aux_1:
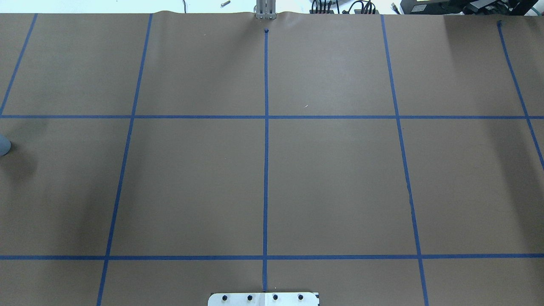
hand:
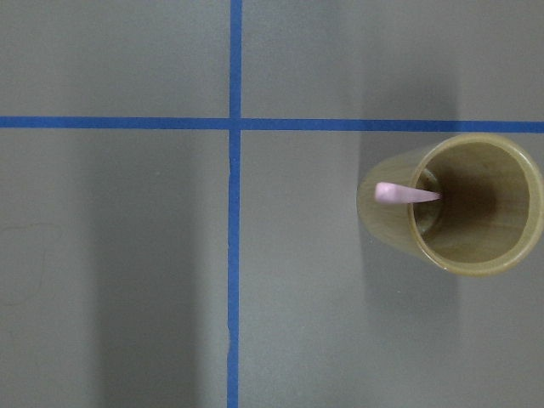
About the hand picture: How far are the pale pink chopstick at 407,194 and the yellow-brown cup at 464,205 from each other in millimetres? roughly 109 mm
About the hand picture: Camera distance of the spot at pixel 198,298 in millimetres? roughly 349 mm
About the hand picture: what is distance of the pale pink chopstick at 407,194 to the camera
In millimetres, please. roughly 227 mm
